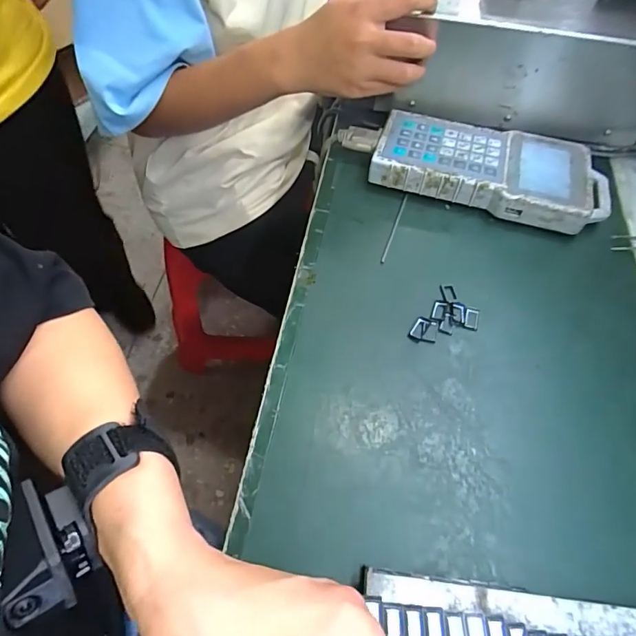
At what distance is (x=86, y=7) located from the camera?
1.456 ft

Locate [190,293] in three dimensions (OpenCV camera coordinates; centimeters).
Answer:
(-27.8, -5.3, 98.1)

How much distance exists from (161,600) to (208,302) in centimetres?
108.4

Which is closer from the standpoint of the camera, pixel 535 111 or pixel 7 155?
pixel 535 111

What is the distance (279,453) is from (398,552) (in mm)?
99

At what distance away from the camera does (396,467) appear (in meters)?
0.31

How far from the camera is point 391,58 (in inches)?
16.15

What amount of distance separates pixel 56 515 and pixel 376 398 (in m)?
0.21

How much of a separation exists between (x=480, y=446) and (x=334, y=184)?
28.0 cm

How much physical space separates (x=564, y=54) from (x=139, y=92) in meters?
0.43

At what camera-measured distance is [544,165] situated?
1.428 feet

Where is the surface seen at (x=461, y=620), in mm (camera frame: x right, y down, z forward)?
(79, 165, 247)

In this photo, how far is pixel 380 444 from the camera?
318 millimetres

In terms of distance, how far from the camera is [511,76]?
439 mm

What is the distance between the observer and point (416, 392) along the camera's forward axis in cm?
33.9

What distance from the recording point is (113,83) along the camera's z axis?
0.48m

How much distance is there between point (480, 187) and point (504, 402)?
0.661 feet

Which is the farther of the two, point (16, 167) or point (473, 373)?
point (16, 167)

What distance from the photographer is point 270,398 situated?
33.4cm

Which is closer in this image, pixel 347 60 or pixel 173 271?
pixel 347 60

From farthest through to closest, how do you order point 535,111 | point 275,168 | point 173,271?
point 173,271
point 275,168
point 535,111

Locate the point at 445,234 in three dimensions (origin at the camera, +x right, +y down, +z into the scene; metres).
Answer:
(0.120, -0.079, 0.425)

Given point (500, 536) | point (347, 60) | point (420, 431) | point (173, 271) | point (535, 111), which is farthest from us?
point (173, 271)
